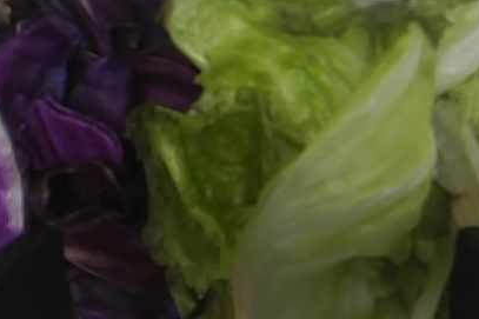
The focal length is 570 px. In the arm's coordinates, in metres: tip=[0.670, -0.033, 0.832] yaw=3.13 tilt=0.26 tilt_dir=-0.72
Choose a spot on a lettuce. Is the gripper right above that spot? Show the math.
Lettuce: at (328, 203)
Going straight down, the gripper lands at: (260, 271)
Error right in the image ≈ 0.014 m
Error up in the image ≈ 0.018 m
Image right, in the arm's axes = (cos(yaw), sin(yaw)) = (cos(3.13), sin(3.13)) = (-1.000, 0.012)
Image up, in the arm's axes = (-sin(yaw), cos(yaw)) = (-0.012, -1.000)
Move = error right × image right + error up × image up = 0.014 × (-1.000, 0.012) + 0.018 × (-0.012, -1.000) = (-0.014, -0.018) m
Goal = tip + move = (0.670, -0.033) + (-0.014, -0.018) = (0.656, -0.051) m
Distance to move = √((-0.014)² + (-0.018)²) = 0.023 m
Lined up (within 0.02 m)? 0.023 ≥ 0.02, so no
